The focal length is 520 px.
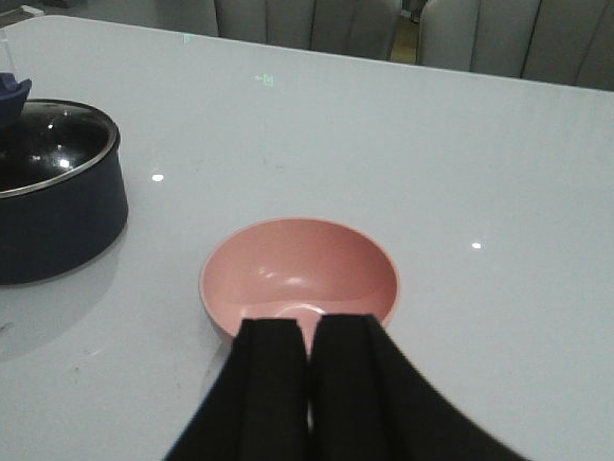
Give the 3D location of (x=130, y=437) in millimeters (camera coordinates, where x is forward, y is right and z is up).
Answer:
(322, -107, -126)

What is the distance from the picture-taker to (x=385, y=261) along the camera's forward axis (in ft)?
1.24

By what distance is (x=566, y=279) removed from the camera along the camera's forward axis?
0.44 meters

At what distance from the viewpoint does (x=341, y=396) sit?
90mm

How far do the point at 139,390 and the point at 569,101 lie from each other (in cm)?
66.9

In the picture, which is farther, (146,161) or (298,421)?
(146,161)

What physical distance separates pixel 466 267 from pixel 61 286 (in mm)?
336

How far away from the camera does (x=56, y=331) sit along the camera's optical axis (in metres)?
0.39

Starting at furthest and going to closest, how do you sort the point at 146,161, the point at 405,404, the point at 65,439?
1. the point at 146,161
2. the point at 65,439
3. the point at 405,404

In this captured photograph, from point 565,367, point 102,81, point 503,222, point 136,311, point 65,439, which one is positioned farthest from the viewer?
point 102,81

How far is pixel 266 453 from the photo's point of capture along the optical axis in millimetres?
76

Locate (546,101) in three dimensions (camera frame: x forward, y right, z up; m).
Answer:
(0.727, 0.331, 0.179)

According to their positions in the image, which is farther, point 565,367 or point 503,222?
point 503,222

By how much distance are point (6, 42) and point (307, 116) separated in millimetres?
593

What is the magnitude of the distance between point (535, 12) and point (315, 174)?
716 mm

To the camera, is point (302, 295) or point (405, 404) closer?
point (405, 404)

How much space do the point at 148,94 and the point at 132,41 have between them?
23.9 centimetres

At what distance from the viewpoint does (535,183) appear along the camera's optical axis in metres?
0.56

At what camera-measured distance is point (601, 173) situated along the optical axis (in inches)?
22.70

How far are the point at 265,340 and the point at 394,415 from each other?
3.1 centimetres

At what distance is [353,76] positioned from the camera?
0.80 m

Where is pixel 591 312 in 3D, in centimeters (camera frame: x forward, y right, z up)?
(41.3, 21.9, -6.3)

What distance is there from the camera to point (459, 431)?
0.250 ft
